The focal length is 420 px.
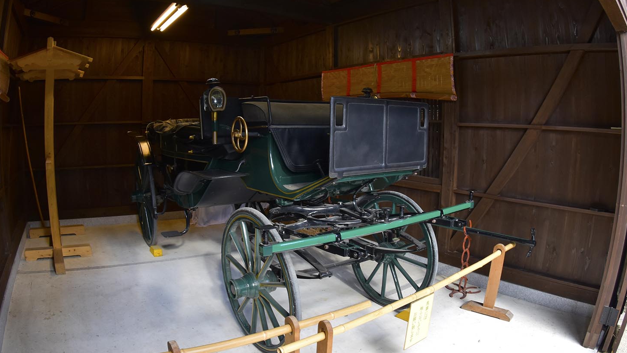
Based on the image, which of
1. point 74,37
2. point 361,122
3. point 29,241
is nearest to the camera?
point 361,122

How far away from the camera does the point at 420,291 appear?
2.52 metres

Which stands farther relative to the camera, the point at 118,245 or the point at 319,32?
the point at 319,32

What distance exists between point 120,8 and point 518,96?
5.67 metres

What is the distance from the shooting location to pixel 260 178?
3.24 meters

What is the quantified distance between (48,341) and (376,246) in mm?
2522

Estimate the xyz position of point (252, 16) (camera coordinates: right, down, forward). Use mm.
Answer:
(-1079, -2797, 7247)

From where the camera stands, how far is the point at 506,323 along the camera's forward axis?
11.9ft

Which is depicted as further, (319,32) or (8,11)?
(319,32)

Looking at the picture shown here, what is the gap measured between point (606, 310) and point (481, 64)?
241 cm

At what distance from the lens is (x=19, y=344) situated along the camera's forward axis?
2.82 m

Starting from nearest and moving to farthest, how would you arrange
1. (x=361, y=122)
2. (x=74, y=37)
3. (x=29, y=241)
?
(x=361, y=122), (x=29, y=241), (x=74, y=37)

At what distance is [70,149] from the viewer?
604cm

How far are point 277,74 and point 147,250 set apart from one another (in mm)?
3715

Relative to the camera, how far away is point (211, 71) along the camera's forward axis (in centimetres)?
708

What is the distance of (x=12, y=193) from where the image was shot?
4616 millimetres

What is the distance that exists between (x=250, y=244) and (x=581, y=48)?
10.5 feet

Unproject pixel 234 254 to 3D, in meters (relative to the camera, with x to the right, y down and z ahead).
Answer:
(-0.99, 0.97, 5.16)

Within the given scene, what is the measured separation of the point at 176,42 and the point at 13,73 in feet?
8.93

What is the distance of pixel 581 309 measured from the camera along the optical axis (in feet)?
12.6

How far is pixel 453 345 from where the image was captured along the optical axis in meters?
3.23

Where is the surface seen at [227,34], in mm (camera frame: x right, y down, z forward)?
(-1453, -2397, 6954)
